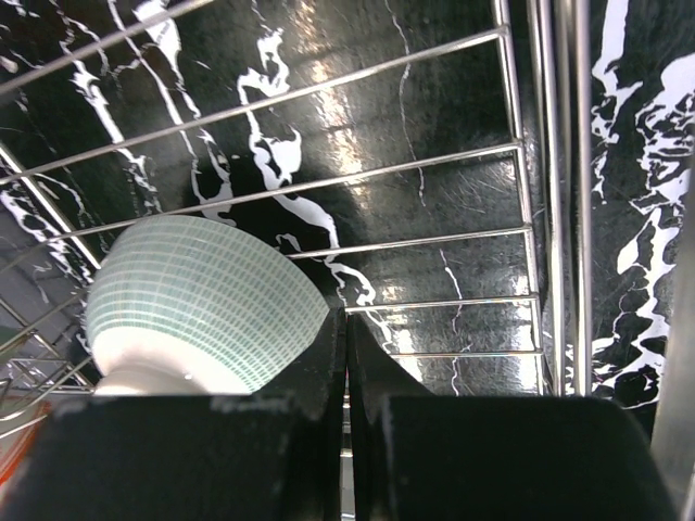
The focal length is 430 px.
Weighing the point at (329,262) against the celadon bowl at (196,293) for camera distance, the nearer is the celadon bowl at (196,293).
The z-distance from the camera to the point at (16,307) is 0.31 metres.
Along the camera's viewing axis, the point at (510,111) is 0.14 metres out.
